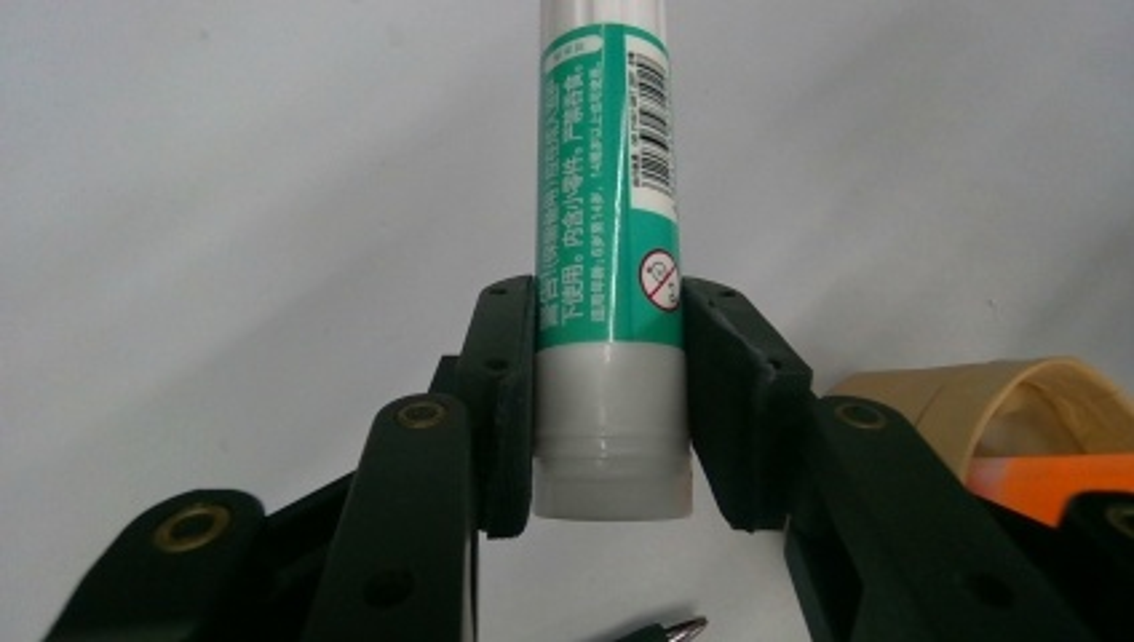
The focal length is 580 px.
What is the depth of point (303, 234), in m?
0.193
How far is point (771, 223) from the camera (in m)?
0.238
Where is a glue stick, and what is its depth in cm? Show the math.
Position in the image: (611, 434)
Edge pixels: (538, 260), (677, 260)
Apparent size = 677 - 538 = 139 px
Actual size ≈ 2.0 cm
Depth = focal length · actual size / apparent size = 580 · 2.0 / 139 = 8.3 cm
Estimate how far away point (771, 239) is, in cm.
23.7
